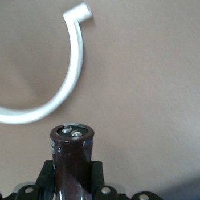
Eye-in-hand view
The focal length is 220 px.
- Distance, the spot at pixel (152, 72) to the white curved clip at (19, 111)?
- 16 cm
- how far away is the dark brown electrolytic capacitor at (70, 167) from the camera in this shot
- Depth: 14 cm.
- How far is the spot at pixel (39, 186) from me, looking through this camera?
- Estimated at 12 cm.
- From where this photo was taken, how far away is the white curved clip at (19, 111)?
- The camera is 26 cm from the white curved clip at (19, 111).
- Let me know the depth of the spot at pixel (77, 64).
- It's roughly 23 cm from the lens.
